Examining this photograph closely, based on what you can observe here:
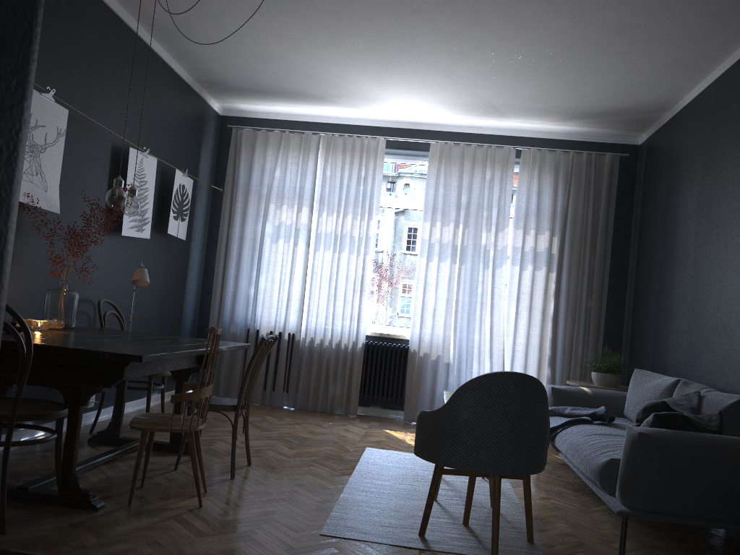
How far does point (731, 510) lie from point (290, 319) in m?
4.38

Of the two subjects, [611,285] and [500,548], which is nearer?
[500,548]

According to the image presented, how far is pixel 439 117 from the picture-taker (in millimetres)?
6289

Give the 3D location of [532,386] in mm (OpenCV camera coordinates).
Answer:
(710, 429, 2791)

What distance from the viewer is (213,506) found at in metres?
3.08

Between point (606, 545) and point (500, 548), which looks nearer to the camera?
point (500, 548)

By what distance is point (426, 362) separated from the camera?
6.25 metres

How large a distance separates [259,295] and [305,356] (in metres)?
0.79

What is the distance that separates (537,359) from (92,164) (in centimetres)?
422

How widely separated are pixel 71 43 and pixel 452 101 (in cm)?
316

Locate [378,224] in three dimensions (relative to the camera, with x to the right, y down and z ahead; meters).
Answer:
(0.09, -0.67, 6.77)

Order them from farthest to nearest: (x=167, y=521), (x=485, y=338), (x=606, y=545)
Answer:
(x=485, y=338) > (x=606, y=545) > (x=167, y=521)

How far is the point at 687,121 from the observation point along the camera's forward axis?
16.8 ft

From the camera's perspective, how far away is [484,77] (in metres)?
5.18

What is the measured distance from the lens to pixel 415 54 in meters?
4.86

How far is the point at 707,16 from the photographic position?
3.89 m

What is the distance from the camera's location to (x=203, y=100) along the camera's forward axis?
6295 millimetres

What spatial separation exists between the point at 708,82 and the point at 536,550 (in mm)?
3713

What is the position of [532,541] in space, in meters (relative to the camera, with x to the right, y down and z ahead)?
(0.77, 1.20, 3.02)

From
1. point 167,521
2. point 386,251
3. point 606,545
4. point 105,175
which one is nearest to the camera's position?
point 167,521

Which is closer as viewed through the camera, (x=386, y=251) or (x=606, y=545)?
(x=606, y=545)

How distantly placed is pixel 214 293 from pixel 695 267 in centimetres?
435

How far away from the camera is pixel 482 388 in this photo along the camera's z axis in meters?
2.78
